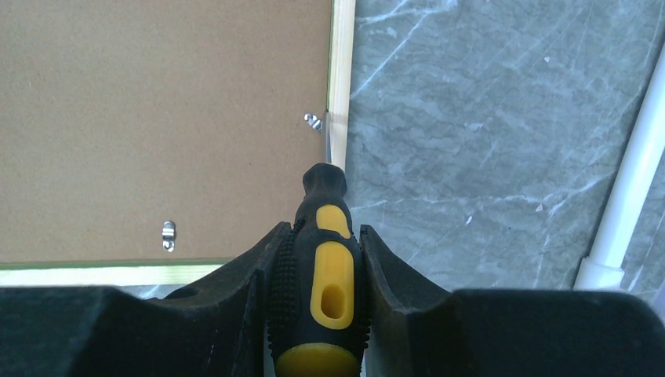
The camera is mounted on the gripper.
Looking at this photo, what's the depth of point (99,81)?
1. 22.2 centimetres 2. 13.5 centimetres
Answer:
1
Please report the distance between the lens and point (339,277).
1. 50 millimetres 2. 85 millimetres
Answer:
2
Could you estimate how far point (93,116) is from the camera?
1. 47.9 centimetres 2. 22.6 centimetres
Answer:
2
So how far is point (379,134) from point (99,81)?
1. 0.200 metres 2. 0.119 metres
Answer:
1
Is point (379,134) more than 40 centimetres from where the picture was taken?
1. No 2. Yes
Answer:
1
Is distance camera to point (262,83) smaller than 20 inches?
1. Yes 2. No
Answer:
1
